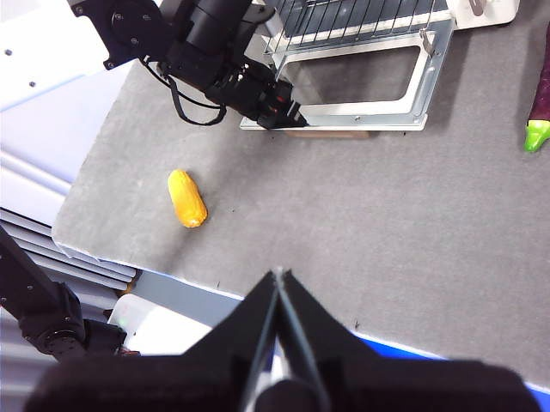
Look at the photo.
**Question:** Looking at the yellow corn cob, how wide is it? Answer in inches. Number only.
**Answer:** 2

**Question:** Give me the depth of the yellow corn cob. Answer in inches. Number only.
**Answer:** 24

